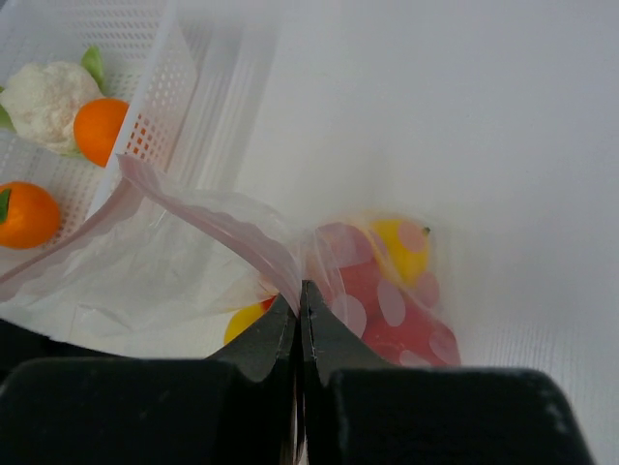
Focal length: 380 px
After a left-right mirror of this image, would the fruit at (29, 210) sit in the left or right half?
right
In standard image pixel coordinates, would the check x(the yellow lemon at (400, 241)) < x(the fruit at (29, 210)) pass?
no
